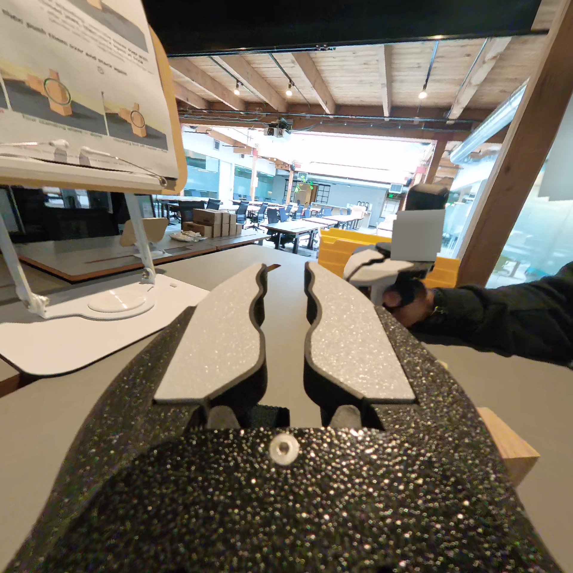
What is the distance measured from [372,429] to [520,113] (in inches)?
79.75

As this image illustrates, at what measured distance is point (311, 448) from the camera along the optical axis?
5.0 cm

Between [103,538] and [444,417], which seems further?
[444,417]

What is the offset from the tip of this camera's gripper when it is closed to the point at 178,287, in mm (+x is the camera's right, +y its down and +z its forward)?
(-179, 11, 254)

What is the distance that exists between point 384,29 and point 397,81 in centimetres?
311.1

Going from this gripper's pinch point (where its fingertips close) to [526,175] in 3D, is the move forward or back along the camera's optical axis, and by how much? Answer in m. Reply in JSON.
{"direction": "forward", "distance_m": 1.186}

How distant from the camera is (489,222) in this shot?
145.2 centimetres

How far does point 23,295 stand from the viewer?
25.4cm

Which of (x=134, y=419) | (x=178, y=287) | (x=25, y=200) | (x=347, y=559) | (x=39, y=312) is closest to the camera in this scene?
(x=347, y=559)

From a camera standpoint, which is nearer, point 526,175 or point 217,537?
point 217,537

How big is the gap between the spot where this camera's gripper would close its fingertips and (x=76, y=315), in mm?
284

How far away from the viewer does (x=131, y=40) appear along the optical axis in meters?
0.319

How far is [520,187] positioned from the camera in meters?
1.354

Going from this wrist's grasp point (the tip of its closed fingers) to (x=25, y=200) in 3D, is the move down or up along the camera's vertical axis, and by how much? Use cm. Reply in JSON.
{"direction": "up", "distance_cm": 68.4}

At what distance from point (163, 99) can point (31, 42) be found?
15.0 cm

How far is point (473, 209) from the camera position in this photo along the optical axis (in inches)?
174.00

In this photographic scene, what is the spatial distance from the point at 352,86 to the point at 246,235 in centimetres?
380.2

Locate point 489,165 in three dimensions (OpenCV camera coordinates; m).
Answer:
(3.809, -2.266, 4.502)

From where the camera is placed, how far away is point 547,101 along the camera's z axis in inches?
48.20

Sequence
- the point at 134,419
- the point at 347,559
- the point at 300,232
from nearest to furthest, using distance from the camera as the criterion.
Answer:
the point at 347,559, the point at 134,419, the point at 300,232

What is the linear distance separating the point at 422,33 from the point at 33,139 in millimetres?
2500

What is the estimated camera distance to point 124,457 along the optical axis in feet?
0.170

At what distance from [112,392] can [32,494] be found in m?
0.141

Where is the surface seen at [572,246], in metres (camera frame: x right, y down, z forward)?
(3.217, -0.445, 2.703)

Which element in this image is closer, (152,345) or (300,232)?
(152,345)

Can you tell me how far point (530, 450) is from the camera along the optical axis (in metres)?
0.159

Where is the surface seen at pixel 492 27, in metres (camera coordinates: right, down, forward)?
(1.270, -1.595, 1.481)
